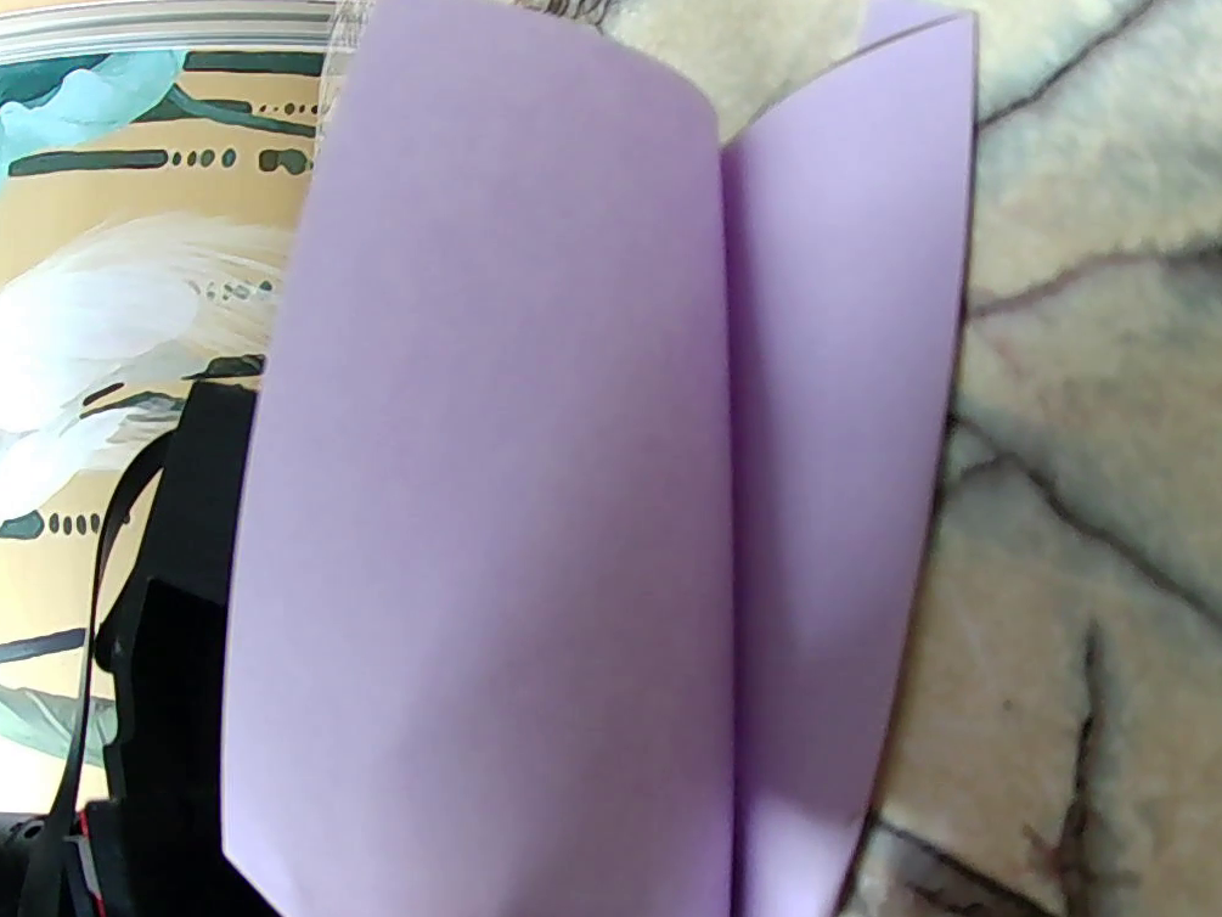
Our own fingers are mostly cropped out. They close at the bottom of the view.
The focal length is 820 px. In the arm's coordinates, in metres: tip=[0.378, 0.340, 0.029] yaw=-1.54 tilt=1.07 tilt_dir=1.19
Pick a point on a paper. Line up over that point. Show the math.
Paper: pixel (490, 662)
Where the gripper would land: (821, 849)
Gap right in the picture ~ -0.014 m
Gap up in the picture ~ 0.030 m
Picture right, in the arm's axes = (cos(yaw), sin(yaw)) = (cos(-1.54), sin(-1.54)) = (0.031, -1.000)
Picture up, in the arm's axes = (-sin(yaw), cos(yaw)) = (1.000, 0.031)
Move = gap right * picture right + gap up * picture up = -0.014 * (0.031, -1.000) + 0.030 * (1.000, 0.031) = (0.030, 0.015) m
Goal = tip + move = (0.378, 0.340) + (0.030, 0.015) = (0.408, 0.355) m
Distance to move = sqrt(0.030**2 + 0.015**2) = 0.034 m
Already lined up (within 0.02 m)? 0.034 >= 0.02, so no
